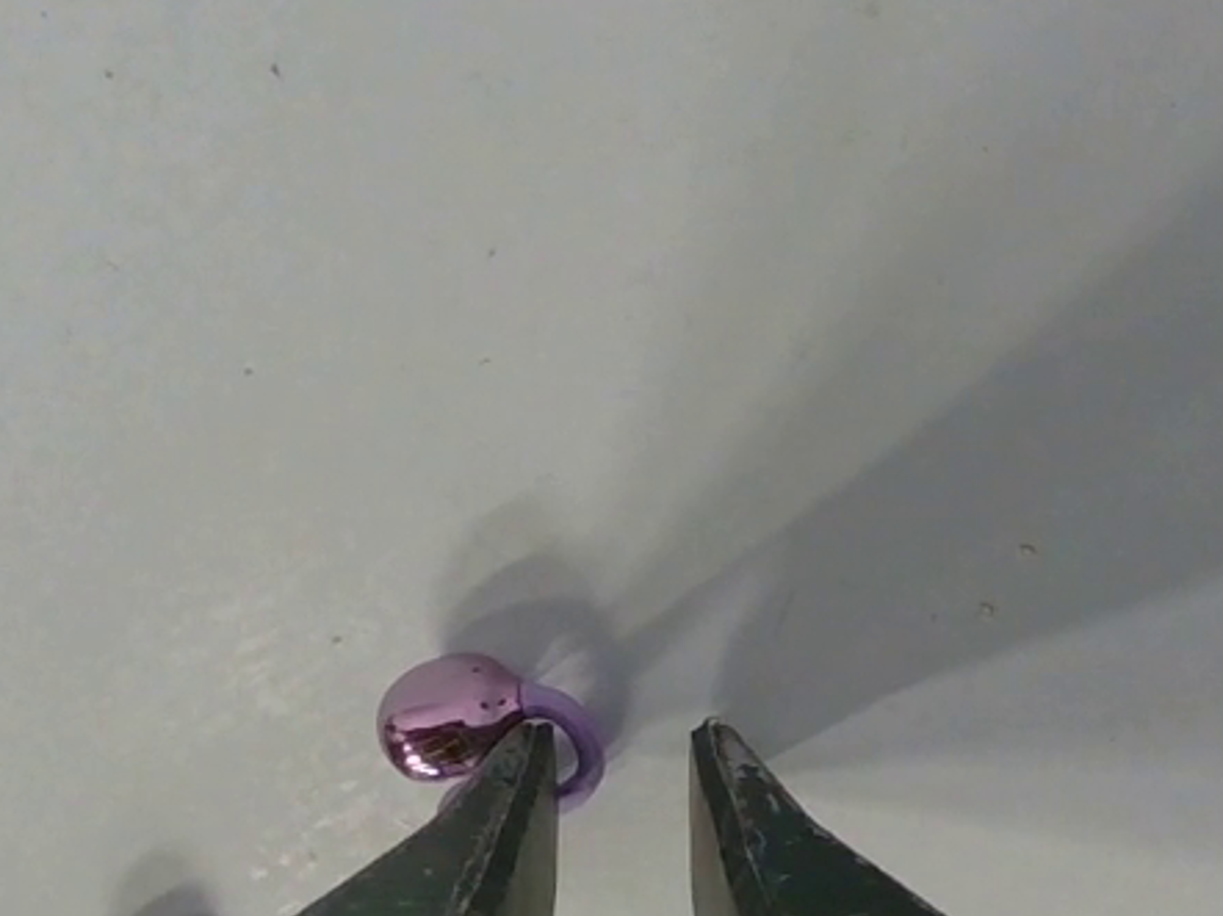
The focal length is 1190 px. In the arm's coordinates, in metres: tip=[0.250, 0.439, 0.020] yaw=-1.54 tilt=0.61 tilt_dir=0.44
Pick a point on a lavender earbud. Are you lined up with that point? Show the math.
Lavender earbud: at (457, 701)
Spot straight below the gripper: (631, 735)
Error right in the image ~ -0.022 m
Error up in the image ~ 0.005 m
Image right, in the arm's axes = (cos(yaw), sin(yaw)) = (cos(-1.54), sin(-1.54)) = (0.031, -1.000)
Image up, in the arm's axes = (-sin(yaw), cos(yaw)) = (1.000, 0.031)
Move = error right * image right + error up * image up = -0.022 * (0.031, -1.000) + 0.005 * (1.000, 0.031) = (0.004, 0.022) m
New position = tip + move = (0.250, 0.439) + (0.004, 0.022) = (0.254, 0.461) m
Length of the move = sqrt(0.004**2 + 0.022**2) = 0.022 m
Lined up (within 0.02 m)? 0.022 >= 0.02, so no
